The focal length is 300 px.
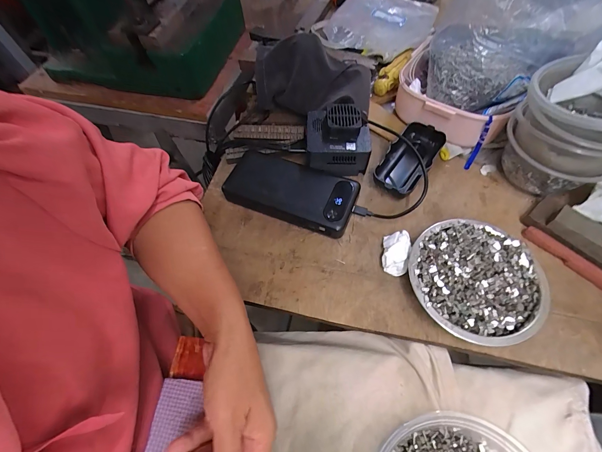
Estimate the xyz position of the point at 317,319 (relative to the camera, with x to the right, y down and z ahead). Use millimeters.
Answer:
(16, 94, 299)

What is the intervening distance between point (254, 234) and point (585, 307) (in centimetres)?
34.0

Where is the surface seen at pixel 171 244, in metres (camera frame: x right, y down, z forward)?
(-0.123, 0.018, 0.282)

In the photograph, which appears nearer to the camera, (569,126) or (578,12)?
(569,126)

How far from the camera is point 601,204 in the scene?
30.4 cm

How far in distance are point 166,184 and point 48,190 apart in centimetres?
11.2

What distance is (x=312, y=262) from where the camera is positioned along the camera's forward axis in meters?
0.324

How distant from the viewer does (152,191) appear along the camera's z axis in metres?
0.283

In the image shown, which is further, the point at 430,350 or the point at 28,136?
the point at 430,350

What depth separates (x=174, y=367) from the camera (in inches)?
12.34

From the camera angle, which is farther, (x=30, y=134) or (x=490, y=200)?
(x=490, y=200)

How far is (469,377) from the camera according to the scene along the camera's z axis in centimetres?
29.6

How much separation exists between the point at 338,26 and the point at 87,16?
1.434 ft

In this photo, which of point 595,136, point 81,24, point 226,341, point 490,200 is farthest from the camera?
point 81,24

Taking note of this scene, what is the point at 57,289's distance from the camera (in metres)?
0.211

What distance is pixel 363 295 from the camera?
0.304 metres

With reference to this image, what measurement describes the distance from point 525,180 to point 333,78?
25.5 centimetres

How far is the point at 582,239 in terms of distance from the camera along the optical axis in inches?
11.70

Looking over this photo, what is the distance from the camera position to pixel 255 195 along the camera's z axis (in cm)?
34.0

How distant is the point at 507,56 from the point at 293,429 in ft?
1.503

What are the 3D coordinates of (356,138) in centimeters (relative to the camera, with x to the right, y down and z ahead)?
(6.5, -10.3, 34.9)

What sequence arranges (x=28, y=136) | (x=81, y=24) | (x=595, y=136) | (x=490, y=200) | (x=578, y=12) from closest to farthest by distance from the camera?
1. (x=28, y=136)
2. (x=595, y=136)
3. (x=490, y=200)
4. (x=578, y=12)
5. (x=81, y=24)

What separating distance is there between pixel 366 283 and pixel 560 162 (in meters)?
0.229
